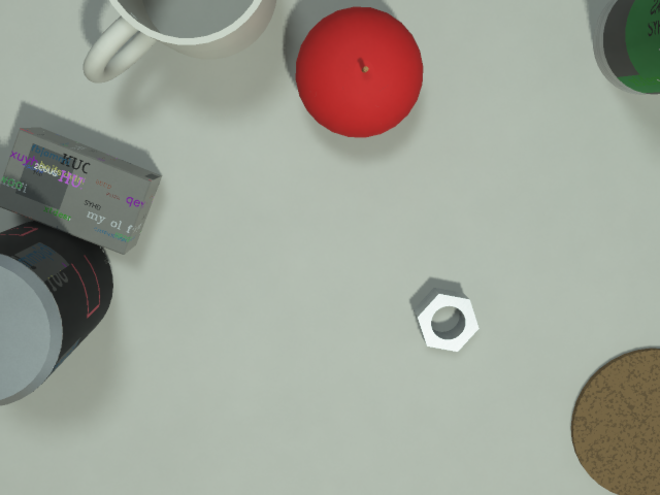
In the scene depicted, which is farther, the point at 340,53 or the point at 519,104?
the point at 519,104

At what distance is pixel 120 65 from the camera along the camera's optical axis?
405mm

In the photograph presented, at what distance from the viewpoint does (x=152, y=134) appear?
445 millimetres

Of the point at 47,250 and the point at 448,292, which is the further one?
the point at 448,292

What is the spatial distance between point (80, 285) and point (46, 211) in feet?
0.169

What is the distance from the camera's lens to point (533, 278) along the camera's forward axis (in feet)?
1.539

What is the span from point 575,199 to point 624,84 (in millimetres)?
71

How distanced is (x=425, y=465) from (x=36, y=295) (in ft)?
0.863

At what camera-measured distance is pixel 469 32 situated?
443 millimetres

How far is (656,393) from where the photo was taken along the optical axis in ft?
1.577

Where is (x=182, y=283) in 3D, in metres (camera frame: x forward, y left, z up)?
(0.460, 0.088, -0.021)

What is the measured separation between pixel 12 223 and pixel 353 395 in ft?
0.740

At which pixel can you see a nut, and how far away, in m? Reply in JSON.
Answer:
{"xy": [458, 331], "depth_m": 0.461}

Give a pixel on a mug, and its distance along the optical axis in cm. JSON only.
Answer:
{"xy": [179, 26], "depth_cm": 43.2}

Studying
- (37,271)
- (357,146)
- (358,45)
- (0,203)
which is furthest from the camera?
(357,146)

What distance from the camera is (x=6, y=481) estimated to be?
476 mm

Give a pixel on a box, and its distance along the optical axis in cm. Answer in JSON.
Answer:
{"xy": [77, 189], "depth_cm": 41.4}

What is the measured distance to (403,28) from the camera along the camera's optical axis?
15.65 inches

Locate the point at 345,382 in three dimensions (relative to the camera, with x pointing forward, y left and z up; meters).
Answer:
(0.475, -0.010, -0.082)

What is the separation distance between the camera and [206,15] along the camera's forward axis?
0.431m
